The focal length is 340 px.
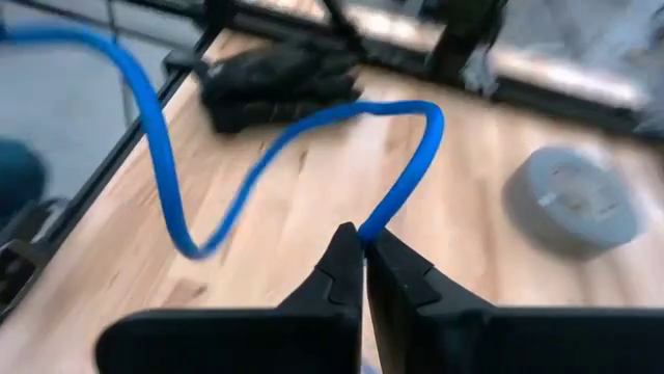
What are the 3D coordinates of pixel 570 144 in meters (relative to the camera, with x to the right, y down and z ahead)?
(0.367, -0.062, 0.511)

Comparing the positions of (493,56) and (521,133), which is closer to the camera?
(521,133)

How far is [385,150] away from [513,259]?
0.195m

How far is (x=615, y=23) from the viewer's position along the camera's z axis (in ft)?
9.177

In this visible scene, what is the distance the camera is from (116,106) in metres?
1.330

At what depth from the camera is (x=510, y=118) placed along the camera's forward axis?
1.710 feet

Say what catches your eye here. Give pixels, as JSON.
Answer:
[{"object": "blue cable", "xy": [376, 220]}, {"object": "wide bend", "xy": [177, 208]}]

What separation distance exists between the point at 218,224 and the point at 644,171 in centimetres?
61.5

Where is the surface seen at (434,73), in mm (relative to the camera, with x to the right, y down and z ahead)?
(162, -175, 524)

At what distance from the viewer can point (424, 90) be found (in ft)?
1.722

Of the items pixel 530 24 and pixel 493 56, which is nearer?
pixel 493 56

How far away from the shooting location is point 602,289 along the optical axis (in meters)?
0.373

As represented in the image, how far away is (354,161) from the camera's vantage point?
0.416m

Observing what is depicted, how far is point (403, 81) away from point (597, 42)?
115.19 inches

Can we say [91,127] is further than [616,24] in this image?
No

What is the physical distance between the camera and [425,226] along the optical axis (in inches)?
14.93

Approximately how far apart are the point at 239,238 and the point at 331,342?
312mm

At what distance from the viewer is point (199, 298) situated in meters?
0.293
